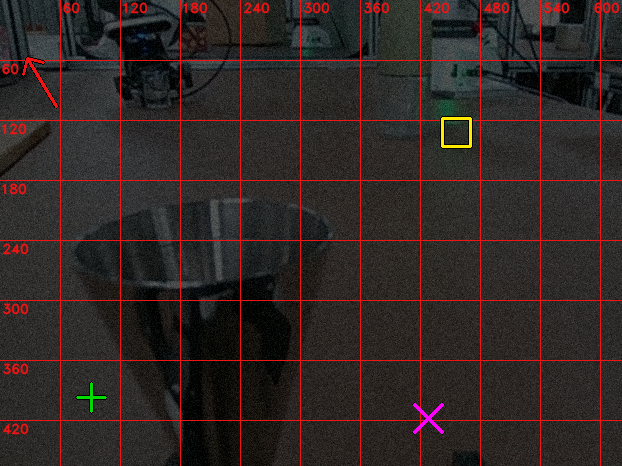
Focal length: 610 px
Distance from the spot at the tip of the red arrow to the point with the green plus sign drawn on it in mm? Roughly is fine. approximately 1789 mm
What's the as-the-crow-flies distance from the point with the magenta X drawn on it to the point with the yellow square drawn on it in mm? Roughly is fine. approximately 674 mm
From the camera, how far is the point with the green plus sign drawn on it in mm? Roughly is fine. approximately 269 mm
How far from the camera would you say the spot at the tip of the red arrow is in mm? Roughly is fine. approximately 1812 mm
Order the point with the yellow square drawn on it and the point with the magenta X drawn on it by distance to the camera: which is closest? the point with the magenta X drawn on it
